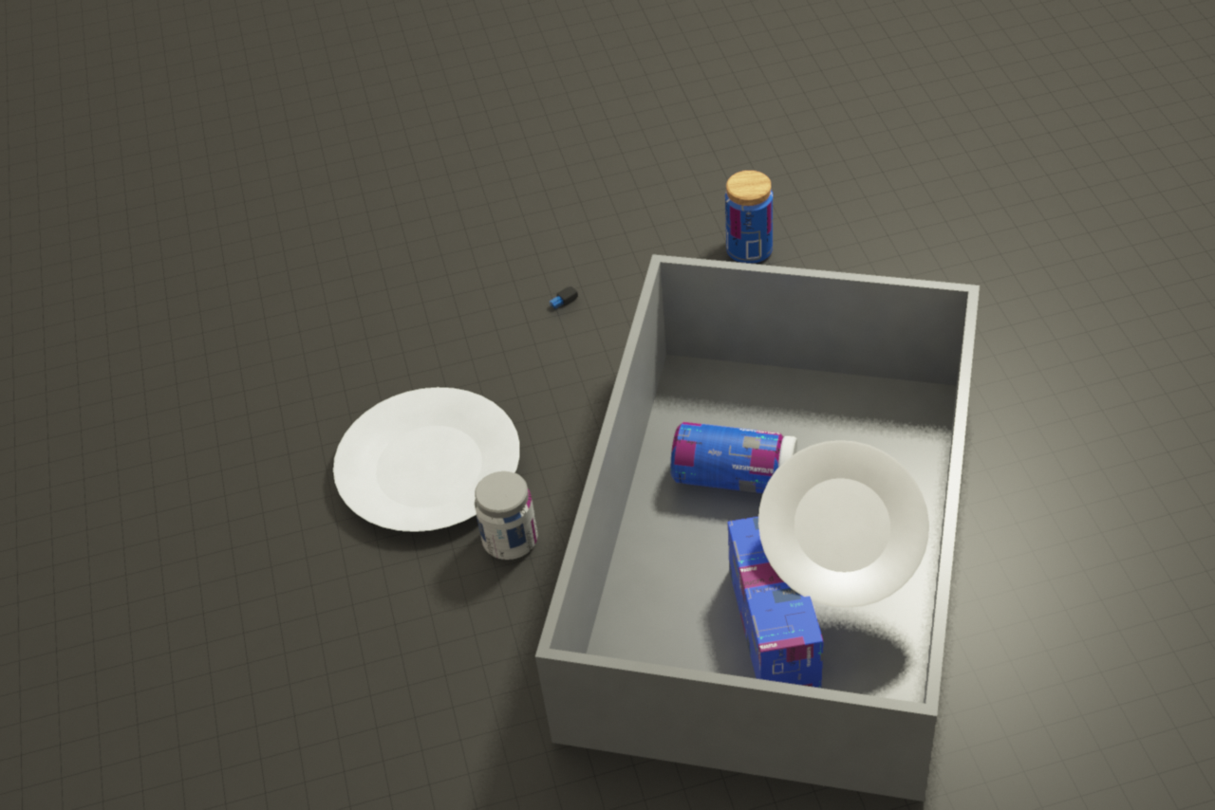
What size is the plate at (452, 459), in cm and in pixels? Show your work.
Actual size ≈ 23.1 cm
Edge pixels: (335, 459), (517, 459)
Apparent size = 517 − 335 = 182 px
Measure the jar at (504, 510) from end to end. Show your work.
Actual size ≈ 10.7 cm
Edge pixels: (496, 471), (514, 558)
Apparent size = √((514 − 496)² + (558 − 471)²) = 89 px
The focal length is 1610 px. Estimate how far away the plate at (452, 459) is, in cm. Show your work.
Distance from the camera = focal length × actual size ÷ apparent size = 1610 × 23.1 ÷ 182 = 204.3 cm
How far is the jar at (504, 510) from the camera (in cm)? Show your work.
Distance from the camera = focal length × actual size ÷ apparent size = 1610 × 10.7 ÷ 89 = 193.6 cm
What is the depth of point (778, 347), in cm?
207.3
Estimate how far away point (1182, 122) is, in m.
2.368
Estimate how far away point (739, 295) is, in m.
2.018
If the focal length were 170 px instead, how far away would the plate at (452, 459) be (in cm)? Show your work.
Distance from the camera = focal length × actual size ÷ apparent size = 170 × 23.1 ÷ 182 = 21.6 cm
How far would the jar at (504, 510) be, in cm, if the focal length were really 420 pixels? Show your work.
Distance from the camera = focal length × actual size ÷ apparent size = 420 × 10.7 ÷ 89 = 50.5 cm
